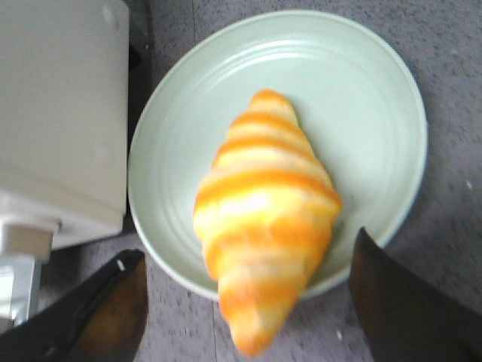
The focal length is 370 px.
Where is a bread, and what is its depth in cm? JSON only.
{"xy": [268, 205], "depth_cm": 18.0}
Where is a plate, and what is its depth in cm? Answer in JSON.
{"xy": [352, 90], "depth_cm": 24.8}
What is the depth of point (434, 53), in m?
0.247
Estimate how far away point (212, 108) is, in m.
0.288
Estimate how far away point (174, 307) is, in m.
0.250
